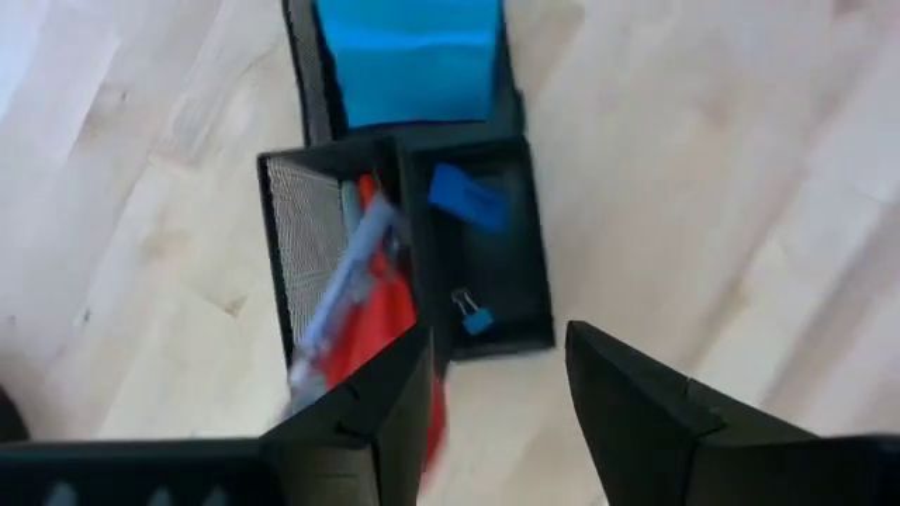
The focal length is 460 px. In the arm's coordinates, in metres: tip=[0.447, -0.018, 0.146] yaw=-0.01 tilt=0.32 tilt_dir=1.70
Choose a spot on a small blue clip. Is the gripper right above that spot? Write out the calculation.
Small blue clip: at (473, 312)
Going straight down, the gripper lands at: (485, 284)
Gap right in the picture ≈ -0.007 m
Gap up in the picture ≈ -0.016 m
Picture right, in the arm's axes = (cos(yaw), sin(yaw)) = (cos(-0.01), sin(-0.01)) = (1.000, -0.010)
Picture up, in the arm's axes = (-sin(yaw), cos(yaw)) = (0.010, 1.000)
Move = gap right × picture right + gap up × picture up = -0.007 × (1.000, -0.010) + (-0.016) × (0.010, 1.000) = (-0.007, -0.016) m
Target = tip + move = (0.447, -0.018) + (-0.007, -0.016) = (0.440, -0.034) m
Distance to move = √((-0.007)² + (-0.016)²) = 0.017 m
Lined up (within 0.02 m)? 0.017 < 0.02, so yes
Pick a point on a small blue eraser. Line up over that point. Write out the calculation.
Small blue eraser: at (467, 197)
Going straight down, the gripper lands at: (485, 284)
Gap right in the picture ≈ -0.008 m
Gap up in the picture ≈ 0.047 m
Picture right, in the arm's axes = (cos(yaw), sin(yaw)) = (cos(-0.01), sin(-0.01)) = (1.000, -0.010)
Picture up, in the arm's axes = (-sin(yaw), cos(yaw)) = (0.010, 1.000)
Move = gap right × picture right + gap up × picture up = -0.008 × (1.000, -0.010) + 0.047 × (0.010, 1.000) = (-0.008, 0.047) m
Target = tip + move = (0.447, -0.018) + (-0.008, 0.047) = (0.439, 0.029) m
Distance to move = √((-0.008)² + 0.047²) = 0.048 m
Lined up to begin with (within 0.02 m)? 0.048 ≥ 0.02, so no
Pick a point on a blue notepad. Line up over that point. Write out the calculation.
Blue notepad: at (408, 56)
Going straight down, the gripper lands at: (485, 284)
Gap right in the picture ≈ -0.034 m
Gap up in the picture ≈ 0.107 m
Picture right, in the arm's axes = (cos(yaw), sin(yaw)) = (cos(-0.01), sin(-0.01)) = (1.000, -0.010)
Picture up, in the arm's axes = (-sin(yaw), cos(yaw)) = (0.010, 1.000)
Move = gap right × picture right + gap up × picture up = -0.034 × (1.000, -0.010) + 0.107 × (0.010, 1.000) = (-0.033, 0.107) m
Target = tip + move = (0.447, -0.018) + (-0.033, 0.107) = (0.414, 0.089) m
Distance to move = √((-0.033)² + 0.107²) = 0.112 m
Lined up to begin with (within 0.02 m)? 0.112 ≥ 0.02, so no
